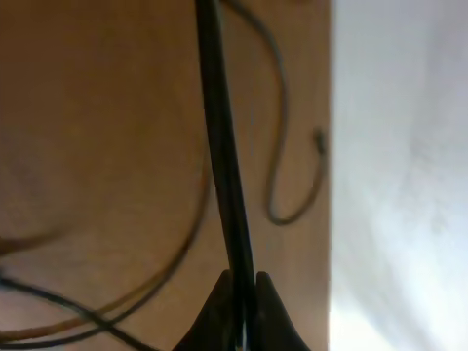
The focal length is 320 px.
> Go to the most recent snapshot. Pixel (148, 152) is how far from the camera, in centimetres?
25.5 centimetres
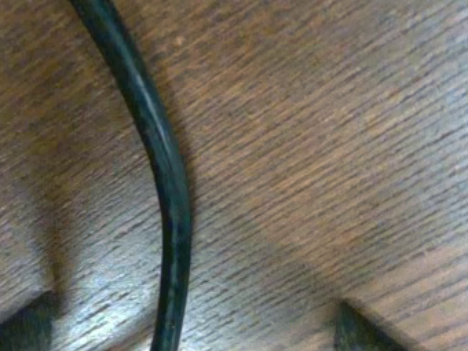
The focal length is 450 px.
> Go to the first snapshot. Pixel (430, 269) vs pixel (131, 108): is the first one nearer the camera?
No
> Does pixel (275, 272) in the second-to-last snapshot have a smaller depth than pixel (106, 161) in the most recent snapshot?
No
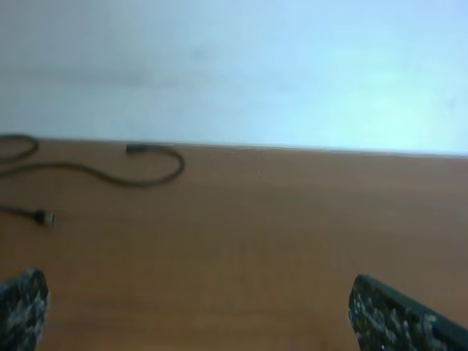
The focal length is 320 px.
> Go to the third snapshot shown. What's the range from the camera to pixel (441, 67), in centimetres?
57.9 centimetres
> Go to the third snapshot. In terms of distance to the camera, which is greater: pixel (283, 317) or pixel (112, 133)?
Pixel (112, 133)
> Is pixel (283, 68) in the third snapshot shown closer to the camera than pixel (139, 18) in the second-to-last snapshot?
No
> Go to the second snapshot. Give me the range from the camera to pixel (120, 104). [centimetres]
8.4 centimetres
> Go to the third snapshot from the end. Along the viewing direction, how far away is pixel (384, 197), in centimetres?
49.2 centimetres
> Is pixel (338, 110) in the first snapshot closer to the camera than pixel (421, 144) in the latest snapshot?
Yes
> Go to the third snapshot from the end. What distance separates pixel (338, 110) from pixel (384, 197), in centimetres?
16.0 centimetres
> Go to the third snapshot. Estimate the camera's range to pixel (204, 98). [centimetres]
59.9 centimetres
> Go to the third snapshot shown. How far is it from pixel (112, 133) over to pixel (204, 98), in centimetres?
20.2 centimetres
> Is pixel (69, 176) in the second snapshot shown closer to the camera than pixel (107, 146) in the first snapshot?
Yes
